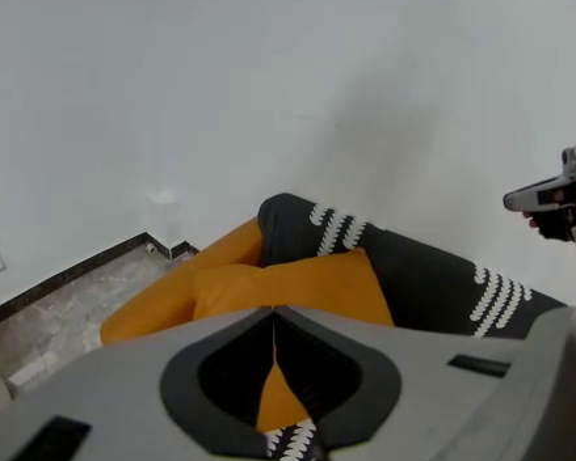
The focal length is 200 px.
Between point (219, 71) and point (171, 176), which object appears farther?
point (171, 176)

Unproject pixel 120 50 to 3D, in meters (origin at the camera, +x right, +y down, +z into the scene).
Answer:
(-0.739, -0.811, 0.479)

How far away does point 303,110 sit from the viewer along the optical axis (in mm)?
575

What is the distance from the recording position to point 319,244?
25.90 inches

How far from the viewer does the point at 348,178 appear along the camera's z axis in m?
0.622

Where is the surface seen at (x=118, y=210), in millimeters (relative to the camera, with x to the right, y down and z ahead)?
(-925, -93, 852)

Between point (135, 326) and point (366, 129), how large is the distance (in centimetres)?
76.8

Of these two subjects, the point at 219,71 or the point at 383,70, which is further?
the point at 219,71

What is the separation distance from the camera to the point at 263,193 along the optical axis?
75.0 centimetres

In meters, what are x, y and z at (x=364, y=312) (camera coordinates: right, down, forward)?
(0.190, 0.204, 0.473)

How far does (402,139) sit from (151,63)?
1.189 m

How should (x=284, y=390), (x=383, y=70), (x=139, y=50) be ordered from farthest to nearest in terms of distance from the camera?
(x=139, y=50)
(x=383, y=70)
(x=284, y=390)

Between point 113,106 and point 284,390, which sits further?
point 113,106

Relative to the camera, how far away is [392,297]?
1.991ft

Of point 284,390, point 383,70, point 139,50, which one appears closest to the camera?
point 284,390

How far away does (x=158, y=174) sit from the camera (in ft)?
3.072

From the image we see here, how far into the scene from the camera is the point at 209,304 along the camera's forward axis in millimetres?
386

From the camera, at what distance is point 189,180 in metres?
0.865

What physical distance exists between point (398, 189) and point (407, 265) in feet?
0.779

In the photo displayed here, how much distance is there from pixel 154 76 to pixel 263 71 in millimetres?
656

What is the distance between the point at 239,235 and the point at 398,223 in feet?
1.722

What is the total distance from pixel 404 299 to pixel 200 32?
1269 mm

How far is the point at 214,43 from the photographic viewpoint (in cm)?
54.1
